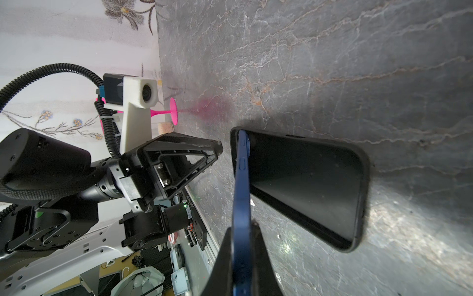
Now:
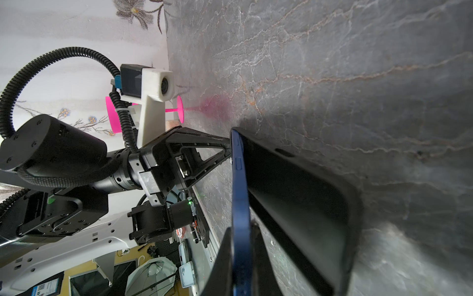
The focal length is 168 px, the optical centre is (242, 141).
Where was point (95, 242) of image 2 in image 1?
[87, 253]
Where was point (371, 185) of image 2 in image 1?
[378, 172]
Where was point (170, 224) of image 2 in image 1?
[164, 228]
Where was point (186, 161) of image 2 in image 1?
moved
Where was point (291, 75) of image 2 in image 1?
[299, 75]
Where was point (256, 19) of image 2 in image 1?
[263, 23]
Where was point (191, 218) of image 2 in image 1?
[186, 221]
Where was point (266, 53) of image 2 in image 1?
[274, 56]
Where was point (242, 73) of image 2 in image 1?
[247, 74]
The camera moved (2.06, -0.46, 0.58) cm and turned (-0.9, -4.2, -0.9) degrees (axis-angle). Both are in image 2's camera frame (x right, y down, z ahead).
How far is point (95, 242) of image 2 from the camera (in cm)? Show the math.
Match in image 1: (87, 253)
Lens distortion: small, but non-square pixels can throw off triangulation
Depth ~ 36.8 cm
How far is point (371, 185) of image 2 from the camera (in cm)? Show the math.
Match in image 1: (378, 172)
Lens distortion: small
With the camera's turn undone = (378, 172) rotated by (0.9, 4.2, 0.9) degrees = (399, 174)
Disparity in x = 399 - 371 = 28 px
Pixels from centre = 399 - 242 = 157 px
Depth = (focal length * move right - pixels from centre * move ahead) / disparity = (168 * 2.06 - 157 * 0.58) / 28 = (346.08 - 91.06) / 28 = 255.02 / 28 = 9.1 cm
